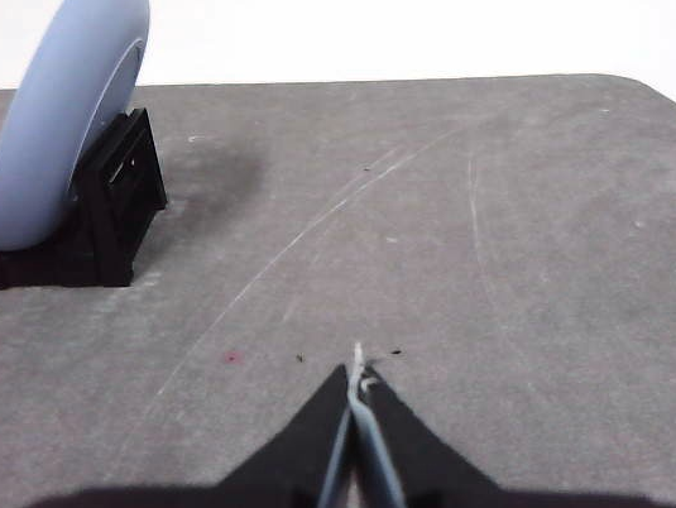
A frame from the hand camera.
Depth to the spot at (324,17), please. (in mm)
712 millimeters.
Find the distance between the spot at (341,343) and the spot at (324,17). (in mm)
522 millimeters.
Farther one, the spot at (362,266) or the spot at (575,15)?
The spot at (575,15).
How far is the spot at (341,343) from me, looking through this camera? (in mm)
317 millimeters.
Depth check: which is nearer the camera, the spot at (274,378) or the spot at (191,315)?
The spot at (274,378).
